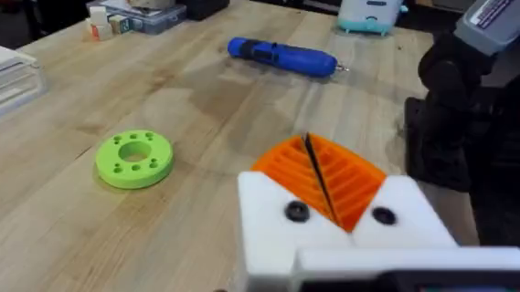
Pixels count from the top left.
Seen from the camera, the round green disc at 134,154 lies at a depth of 16 inches.
To grasp the round green disc at 134,154, the gripper must open about 3 inches.
